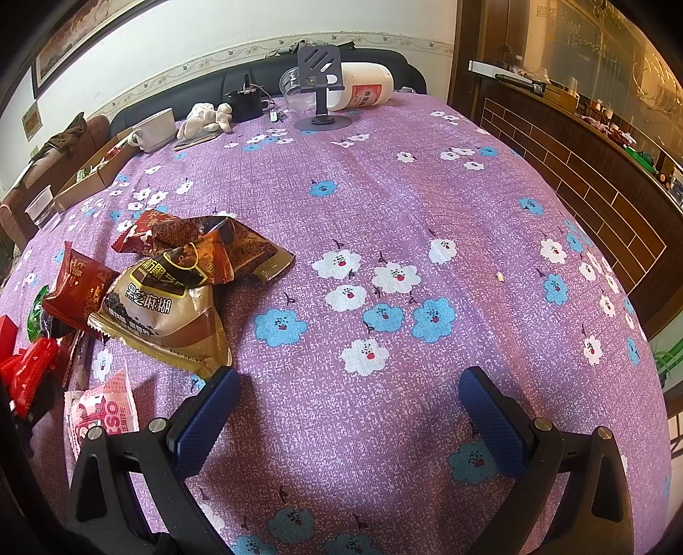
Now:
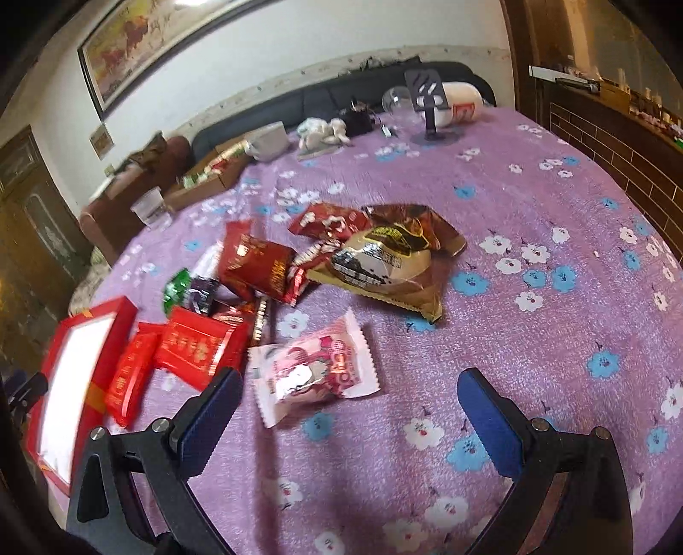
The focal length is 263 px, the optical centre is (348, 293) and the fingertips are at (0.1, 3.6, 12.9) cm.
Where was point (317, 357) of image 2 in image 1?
[93, 419]
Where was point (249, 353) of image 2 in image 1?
[65, 398]
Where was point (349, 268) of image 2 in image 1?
[119, 314]
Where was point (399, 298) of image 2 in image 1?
[176, 350]
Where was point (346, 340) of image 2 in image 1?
[121, 401]
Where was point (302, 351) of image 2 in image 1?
[84, 409]
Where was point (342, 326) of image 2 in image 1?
[118, 382]
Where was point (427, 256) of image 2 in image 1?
[205, 294]
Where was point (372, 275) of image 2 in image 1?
[139, 324]
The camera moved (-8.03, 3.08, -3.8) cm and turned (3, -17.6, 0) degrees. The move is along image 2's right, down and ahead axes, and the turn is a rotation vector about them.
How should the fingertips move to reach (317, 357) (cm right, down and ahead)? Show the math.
Match in image 1: (93, 419)
Lens distortion: too large to triangulate
Depth by eye ≈ 13.8 cm
Right of the camera = (x − centre x) × depth ÷ focal length = (317 − 348) × 13.8 ÷ 263 = -1.6 cm
Down from the camera = (y − centre y) × depth ÷ focal length = (357 − 293) × 13.8 ÷ 263 = 3.4 cm
Offset = (right, down, depth) − fingertips = (-1.6, 3.4, 13.8) − (0.1, 3.6, 12.9) = (-1.7, -0.2, 0.9) cm
Would the fingertips close on that exact spot? maybe
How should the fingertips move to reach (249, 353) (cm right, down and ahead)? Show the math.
Match in image 1: (65, 398)
Lens distortion: too large to triangulate
Depth by eye ≈ 16.4 cm
Right of the camera ≈ -6.6 cm
Down from the camera ≈ 4.0 cm
Offset = (right, down, depth) − fingertips = (-6.6, 4.0, 16.4) − (0.1, 3.6, 12.9) = (-6.7, 0.4, 3.5) cm
Would the fingertips close on that exact spot? no
